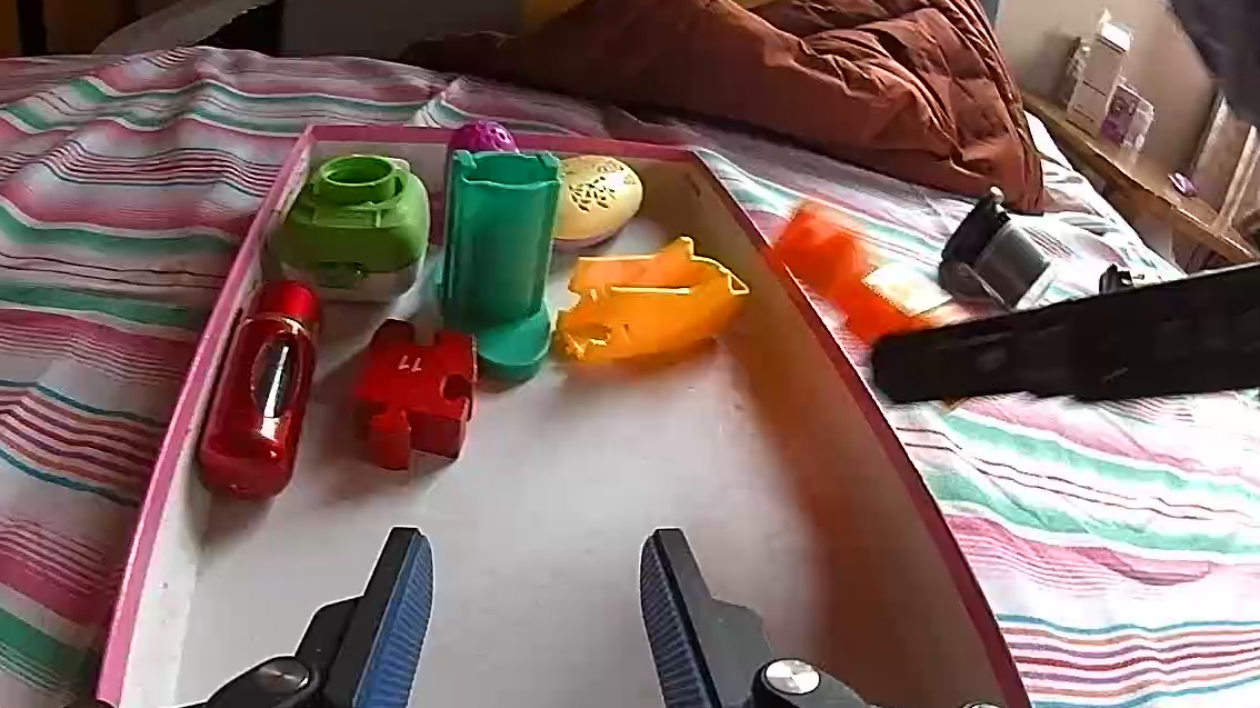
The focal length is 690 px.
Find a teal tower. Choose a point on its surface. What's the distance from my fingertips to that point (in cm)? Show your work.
Where the fingertips would meet: pixel (534, 540), depth ≈ 13.1 cm
Teal tower: pixel (496, 252), depth ≈ 21.1 cm
Ahead = object depth - fingertip depth = 21.1 - 13.1 = 8.0 cm
Right of the fingertips ≈ -1.2 cm
Down from the fingertips ≈ -6.9 cm
Total distance = √(ahead² + right² + down²) = √(8.0² + (-1.2)² + (-6.9)²) = 10.6 cm
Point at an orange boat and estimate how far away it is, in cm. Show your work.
Location: (646, 303)
Edges: (636, 254), (661, 363)
Apparent size = √((661 - 636)² + (363 - 254)²) = 112 px
Actual size ≈ 3.8 cm
Depth = focal length · actual size / apparent size = 690 · 3.8 / 112 = 23.4 cm
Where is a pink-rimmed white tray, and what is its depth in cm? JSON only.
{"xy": [550, 476], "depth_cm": 18.7}
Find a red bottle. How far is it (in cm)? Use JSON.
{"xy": [261, 388], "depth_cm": 16.7}
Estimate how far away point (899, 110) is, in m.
0.425
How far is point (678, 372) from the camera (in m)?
0.228
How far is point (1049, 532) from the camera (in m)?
0.197
